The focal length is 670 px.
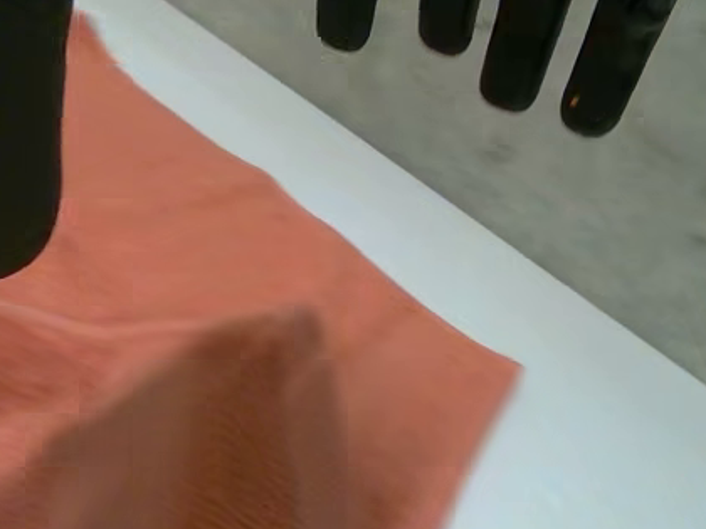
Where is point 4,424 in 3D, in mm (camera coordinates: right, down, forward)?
(-100, 46, 191)

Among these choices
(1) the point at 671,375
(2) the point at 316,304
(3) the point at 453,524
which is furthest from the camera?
(1) the point at 671,375

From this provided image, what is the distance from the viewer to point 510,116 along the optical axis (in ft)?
2.11

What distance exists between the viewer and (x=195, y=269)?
30.9 cm

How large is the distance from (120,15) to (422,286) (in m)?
0.41

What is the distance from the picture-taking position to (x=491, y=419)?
1.112ft

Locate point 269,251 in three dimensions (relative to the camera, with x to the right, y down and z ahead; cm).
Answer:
(-4.5, -0.8, 35.9)

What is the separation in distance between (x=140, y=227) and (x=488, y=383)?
19.8 cm

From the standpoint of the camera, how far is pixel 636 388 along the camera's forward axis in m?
0.51

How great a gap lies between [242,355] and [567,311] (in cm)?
38.3

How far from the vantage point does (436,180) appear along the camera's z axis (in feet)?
2.25

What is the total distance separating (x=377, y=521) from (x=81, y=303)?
0.14 m

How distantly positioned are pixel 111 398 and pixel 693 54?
563 millimetres

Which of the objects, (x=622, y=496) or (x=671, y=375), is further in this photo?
(x=671, y=375)

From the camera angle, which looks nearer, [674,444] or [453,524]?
[453,524]

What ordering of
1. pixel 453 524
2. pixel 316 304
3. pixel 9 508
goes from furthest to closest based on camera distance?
pixel 316 304 → pixel 453 524 → pixel 9 508

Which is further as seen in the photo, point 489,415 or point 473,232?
point 473,232

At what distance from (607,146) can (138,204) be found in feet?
1.50

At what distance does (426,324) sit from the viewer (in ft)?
1.26

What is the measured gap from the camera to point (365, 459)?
0.27 m

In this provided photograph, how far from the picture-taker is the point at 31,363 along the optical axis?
0.705ft

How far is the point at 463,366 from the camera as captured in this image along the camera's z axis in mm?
364

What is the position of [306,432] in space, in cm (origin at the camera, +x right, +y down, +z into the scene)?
(-1.8, 6.5, 26.1)
